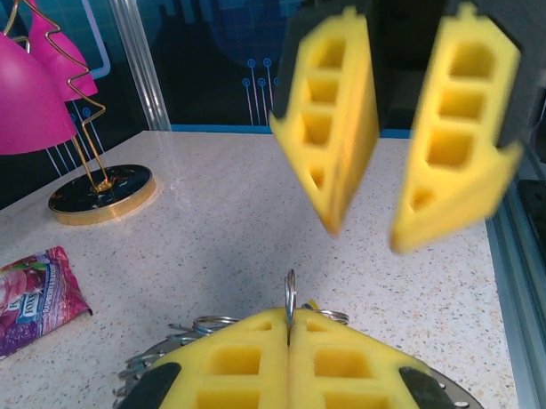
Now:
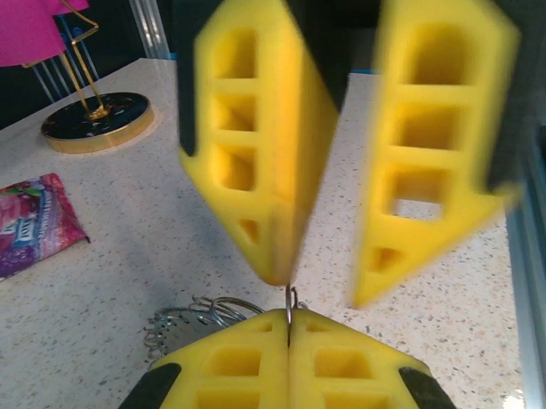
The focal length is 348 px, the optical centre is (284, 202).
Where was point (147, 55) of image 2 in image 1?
[149, 128]
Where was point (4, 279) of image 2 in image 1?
[4, 357]
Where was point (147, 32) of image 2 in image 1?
[149, 107]
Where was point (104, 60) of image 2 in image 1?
[109, 135]
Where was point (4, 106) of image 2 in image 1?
[14, 182]
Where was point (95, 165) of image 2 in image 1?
[99, 236]
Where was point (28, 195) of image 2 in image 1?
[34, 269]
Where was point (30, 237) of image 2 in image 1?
[34, 313]
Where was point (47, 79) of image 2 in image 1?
[56, 155]
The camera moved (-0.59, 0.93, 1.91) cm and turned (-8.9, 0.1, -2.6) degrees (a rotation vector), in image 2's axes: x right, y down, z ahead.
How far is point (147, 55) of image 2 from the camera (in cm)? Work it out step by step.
Same point in image 1: (149, 128)
Lens distortion: small
Without the rotation = (149, 128) rotated by (8.9, -0.1, 2.6) degrees = (147, 63)
Disparity in y = 63 − 55 = 8 px, too small to triangulate
Estimated depth ≈ 79.4 cm
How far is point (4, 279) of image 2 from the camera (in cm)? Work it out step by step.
Same point in image 1: (4, 357)
Lens distortion: small
Without the rotation = (4, 357) rotated by (8.9, -0.1, 2.6) degrees = (12, 284)
Disparity in x = 12 − 4 = 8 px, too small to triangulate
Estimated depth ≈ 30.4 cm
